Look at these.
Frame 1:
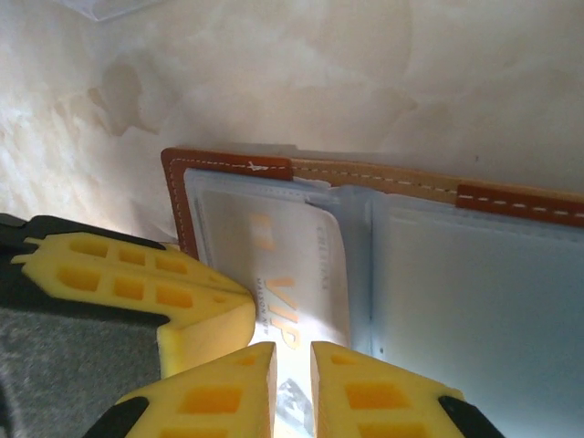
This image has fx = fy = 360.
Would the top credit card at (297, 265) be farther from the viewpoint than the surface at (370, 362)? yes
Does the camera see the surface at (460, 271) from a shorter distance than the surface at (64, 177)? yes
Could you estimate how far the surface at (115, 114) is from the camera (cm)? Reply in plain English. The depth is 14.4 cm.
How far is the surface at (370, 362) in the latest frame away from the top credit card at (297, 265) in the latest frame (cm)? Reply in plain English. Around 3.4 cm.
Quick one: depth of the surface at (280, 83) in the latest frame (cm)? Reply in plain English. About 9.4 cm from the camera.
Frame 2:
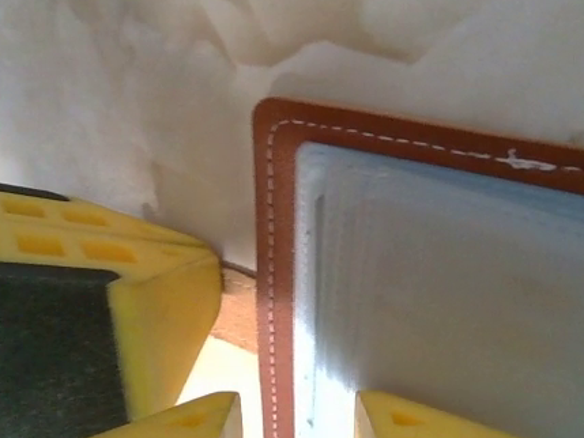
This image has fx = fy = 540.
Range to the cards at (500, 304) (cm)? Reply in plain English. About 8.1 cm from the camera.
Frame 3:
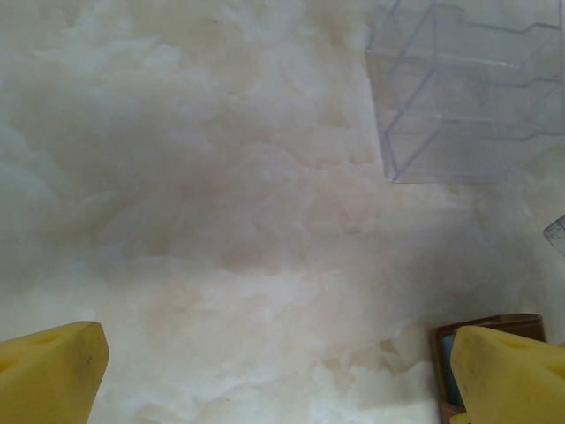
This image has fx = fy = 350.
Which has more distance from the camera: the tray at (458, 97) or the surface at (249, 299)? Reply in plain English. The tray at (458, 97) is the more distant one.
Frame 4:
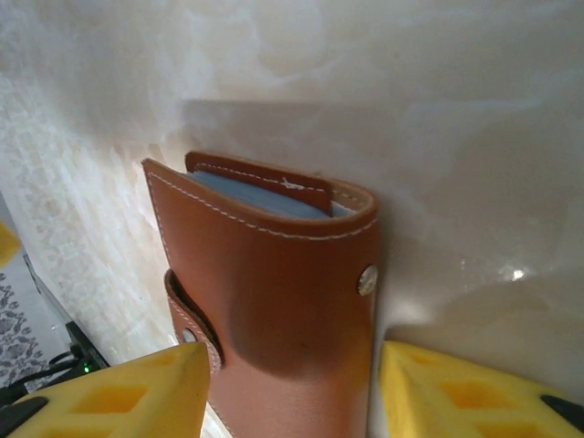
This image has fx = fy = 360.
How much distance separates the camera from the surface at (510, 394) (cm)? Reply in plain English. I'd say 6.4 cm.
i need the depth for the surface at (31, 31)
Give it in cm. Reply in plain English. I'd say 18.8 cm.
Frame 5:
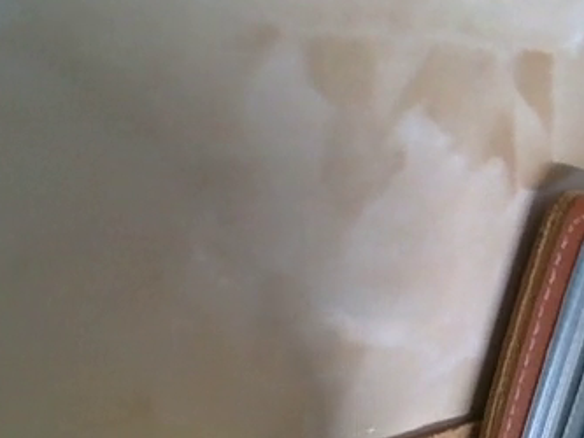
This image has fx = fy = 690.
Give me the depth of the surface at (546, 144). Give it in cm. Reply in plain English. 10.4 cm.
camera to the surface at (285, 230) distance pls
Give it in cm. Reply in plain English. Looks like 7.6 cm.
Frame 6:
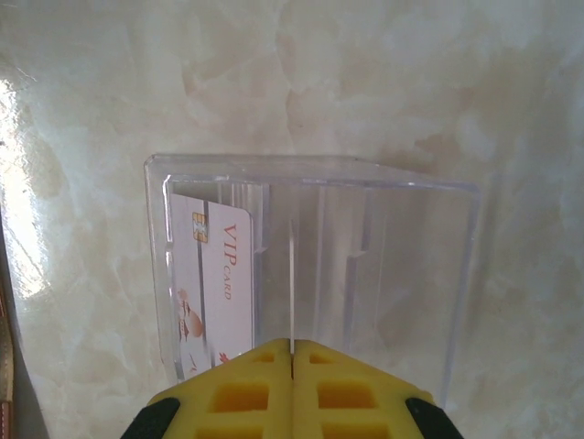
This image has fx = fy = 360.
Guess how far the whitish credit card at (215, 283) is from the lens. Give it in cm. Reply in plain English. Its depth is about 14.2 cm.
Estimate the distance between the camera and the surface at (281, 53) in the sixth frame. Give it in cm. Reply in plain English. 15.4 cm from the camera.
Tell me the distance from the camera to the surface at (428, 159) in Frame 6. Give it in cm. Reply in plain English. 17.4 cm.
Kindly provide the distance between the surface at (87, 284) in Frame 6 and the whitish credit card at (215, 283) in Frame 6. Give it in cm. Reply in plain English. I'd say 7.4 cm.
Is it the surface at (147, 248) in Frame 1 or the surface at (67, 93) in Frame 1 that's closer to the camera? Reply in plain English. The surface at (147, 248) in Frame 1, it seems.
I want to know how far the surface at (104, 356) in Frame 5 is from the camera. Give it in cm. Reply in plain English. Its depth is about 6.7 cm.
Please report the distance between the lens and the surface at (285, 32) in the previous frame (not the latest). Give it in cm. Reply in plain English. Approximately 6.9 cm.
